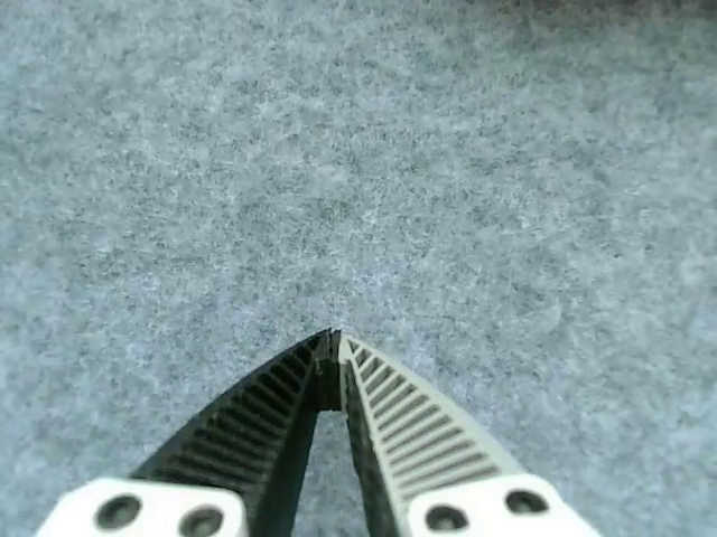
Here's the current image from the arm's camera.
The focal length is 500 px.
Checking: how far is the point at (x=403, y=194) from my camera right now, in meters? about 0.133 m
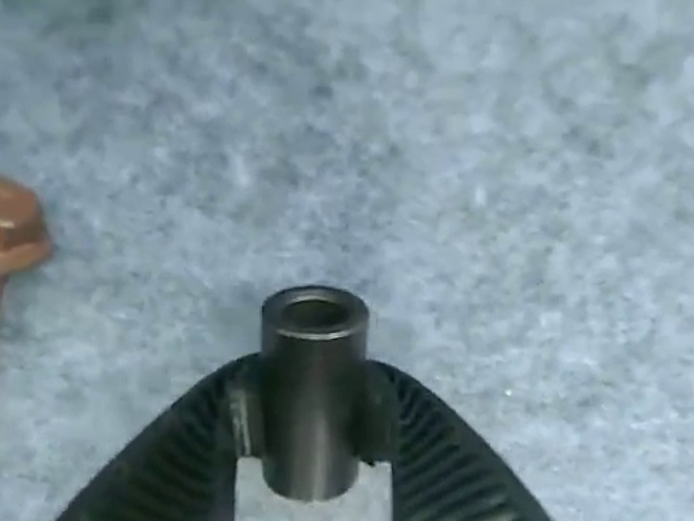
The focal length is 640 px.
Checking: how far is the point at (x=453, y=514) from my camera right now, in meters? about 0.086 m
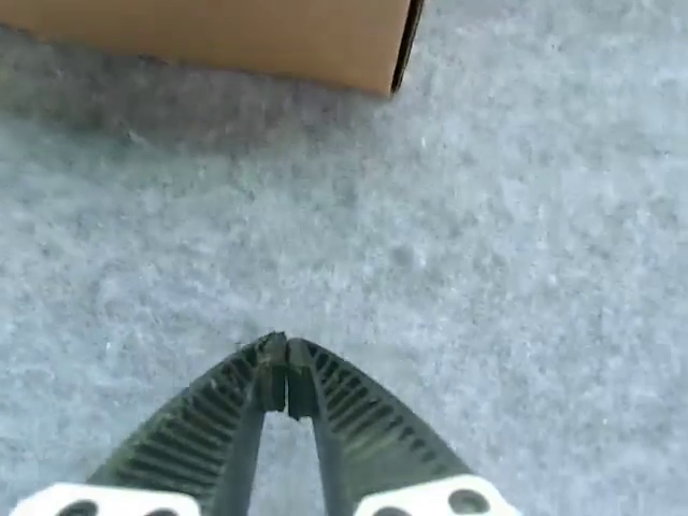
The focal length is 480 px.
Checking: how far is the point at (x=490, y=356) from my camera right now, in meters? about 0.152 m
